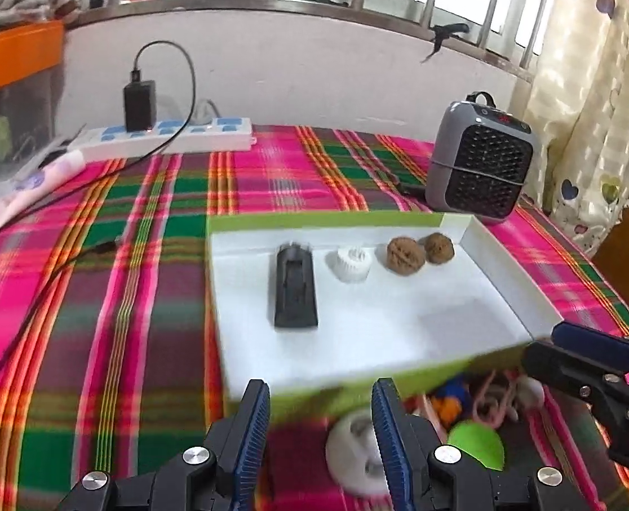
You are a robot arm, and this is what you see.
[INFO] depth of the surface at (176, 278) (millimeters): 235
[INFO] spatial distance the green ball at (480, 444) to the surface at (420, 292) (millimeters): 140
[INFO] range to the surface at (196, 259) (millimeters): 253
[INFO] the green ball at (480, 444) depth value (millimeters): 136
[INFO] nearest to cam (the surface at (420, 292)|the surface at (605, 210)): surface at (420, 292)
[INFO] more remote of the surface at (492, 320) and the surface at (77, 350): surface at (492, 320)
